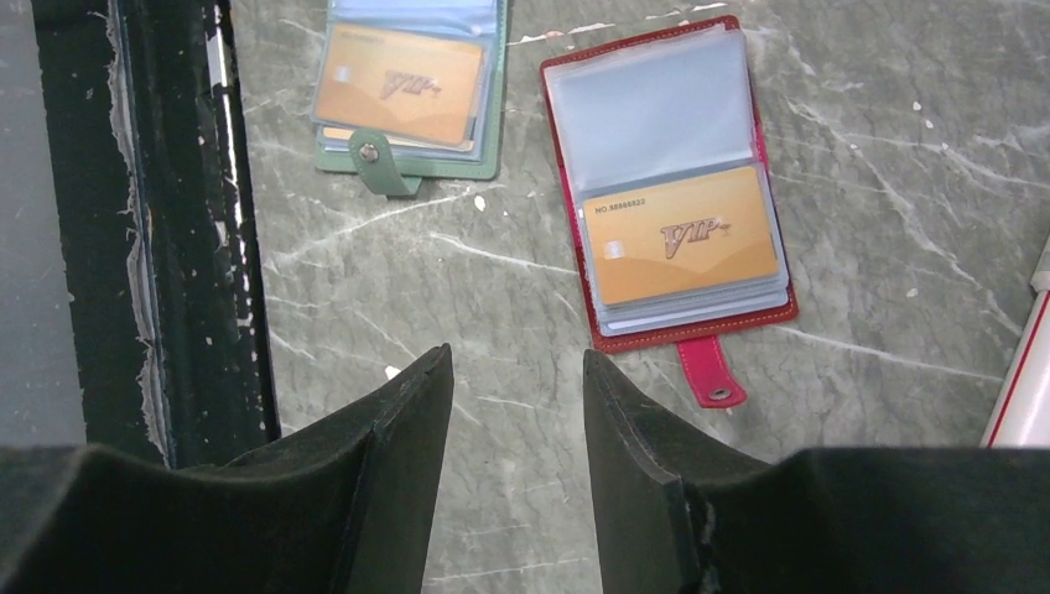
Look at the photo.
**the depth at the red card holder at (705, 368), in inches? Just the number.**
10.7

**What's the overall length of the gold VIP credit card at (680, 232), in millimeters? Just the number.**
86

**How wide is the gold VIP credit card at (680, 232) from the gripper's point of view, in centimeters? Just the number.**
5.3

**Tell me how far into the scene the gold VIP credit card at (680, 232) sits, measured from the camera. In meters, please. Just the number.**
0.264

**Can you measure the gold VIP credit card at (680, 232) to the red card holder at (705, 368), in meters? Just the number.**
0.070

